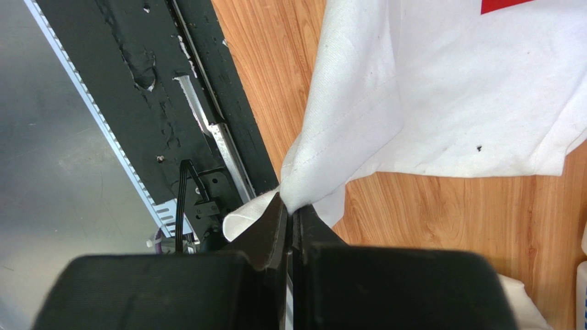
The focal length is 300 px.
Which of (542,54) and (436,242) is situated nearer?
(542,54)

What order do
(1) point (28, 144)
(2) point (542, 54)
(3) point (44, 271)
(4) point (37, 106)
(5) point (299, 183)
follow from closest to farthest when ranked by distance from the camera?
(5) point (299, 183)
(2) point (542, 54)
(4) point (37, 106)
(1) point (28, 144)
(3) point (44, 271)

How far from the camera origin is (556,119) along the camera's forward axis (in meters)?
0.272

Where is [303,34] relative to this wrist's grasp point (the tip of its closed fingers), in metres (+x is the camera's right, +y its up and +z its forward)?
(0.013, 0.134, 0.117)

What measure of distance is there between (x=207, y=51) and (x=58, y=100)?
0.169m

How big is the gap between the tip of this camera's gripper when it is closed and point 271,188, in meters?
0.204

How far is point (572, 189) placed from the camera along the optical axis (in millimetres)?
303

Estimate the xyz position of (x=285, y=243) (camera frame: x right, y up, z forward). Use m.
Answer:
(-0.001, -0.024, 0.089)

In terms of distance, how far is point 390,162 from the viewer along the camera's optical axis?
1.018ft

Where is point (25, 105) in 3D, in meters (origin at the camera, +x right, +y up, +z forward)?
(-0.285, 0.063, 0.316)

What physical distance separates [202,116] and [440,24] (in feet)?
0.780

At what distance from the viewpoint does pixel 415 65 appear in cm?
26.8

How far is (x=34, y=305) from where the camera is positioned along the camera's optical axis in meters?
0.457

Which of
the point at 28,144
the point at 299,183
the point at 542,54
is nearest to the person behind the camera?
the point at 299,183

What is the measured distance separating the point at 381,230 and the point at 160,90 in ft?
0.944

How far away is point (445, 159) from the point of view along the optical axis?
0.302 metres

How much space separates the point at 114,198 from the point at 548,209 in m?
0.493

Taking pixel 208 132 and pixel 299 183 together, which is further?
pixel 208 132

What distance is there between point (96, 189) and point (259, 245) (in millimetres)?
353

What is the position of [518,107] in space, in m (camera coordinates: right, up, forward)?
(0.213, 0.053, 0.272)

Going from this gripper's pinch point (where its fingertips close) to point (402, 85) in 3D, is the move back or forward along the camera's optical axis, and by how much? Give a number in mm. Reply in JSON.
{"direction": "forward", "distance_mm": 126}

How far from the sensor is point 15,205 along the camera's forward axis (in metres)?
0.378

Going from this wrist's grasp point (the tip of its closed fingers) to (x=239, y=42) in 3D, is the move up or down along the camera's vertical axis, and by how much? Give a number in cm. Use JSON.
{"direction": "up", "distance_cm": 13.0}

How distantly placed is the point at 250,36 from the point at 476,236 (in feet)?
1.079

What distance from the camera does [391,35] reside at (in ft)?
0.837

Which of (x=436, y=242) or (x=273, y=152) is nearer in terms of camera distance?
(x=273, y=152)

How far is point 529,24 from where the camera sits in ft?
0.798
